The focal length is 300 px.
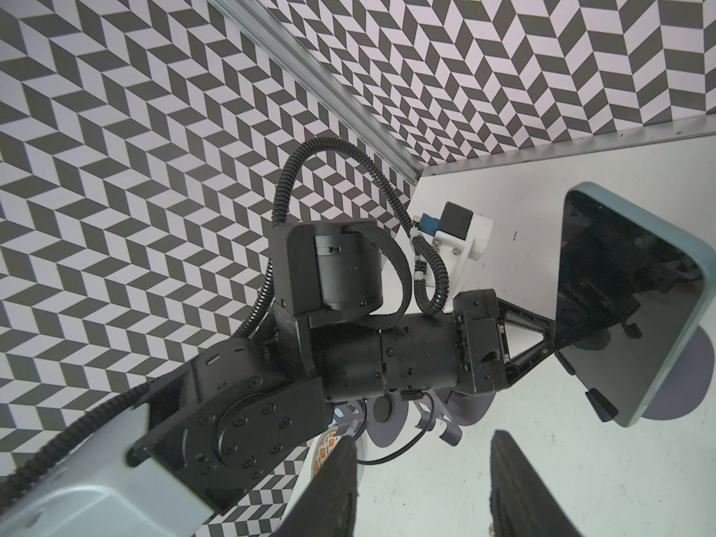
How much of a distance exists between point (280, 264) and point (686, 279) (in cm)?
19.4

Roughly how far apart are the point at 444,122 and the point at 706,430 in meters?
0.439

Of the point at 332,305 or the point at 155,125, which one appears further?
the point at 155,125

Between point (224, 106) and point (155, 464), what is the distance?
437 millimetres

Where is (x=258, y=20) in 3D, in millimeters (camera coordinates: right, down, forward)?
(-125, -309, 449)

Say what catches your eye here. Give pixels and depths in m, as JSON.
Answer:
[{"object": "phone stand", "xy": [692, 367], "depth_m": 0.172}]

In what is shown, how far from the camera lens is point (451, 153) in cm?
50.6

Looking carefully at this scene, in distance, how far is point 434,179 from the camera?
51.5 centimetres

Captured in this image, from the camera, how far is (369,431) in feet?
1.361

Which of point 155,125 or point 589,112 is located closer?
point 589,112

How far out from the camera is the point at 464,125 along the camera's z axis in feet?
1.412

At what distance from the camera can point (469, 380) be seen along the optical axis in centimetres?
19.1

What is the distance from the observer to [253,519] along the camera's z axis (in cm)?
54.5

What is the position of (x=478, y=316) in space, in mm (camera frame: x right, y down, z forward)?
(82, 30, 189)

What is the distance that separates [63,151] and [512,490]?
1.693 feet

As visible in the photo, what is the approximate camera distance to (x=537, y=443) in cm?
24.0

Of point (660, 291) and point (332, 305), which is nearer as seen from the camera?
point (660, 291)

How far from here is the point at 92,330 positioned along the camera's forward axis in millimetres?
433
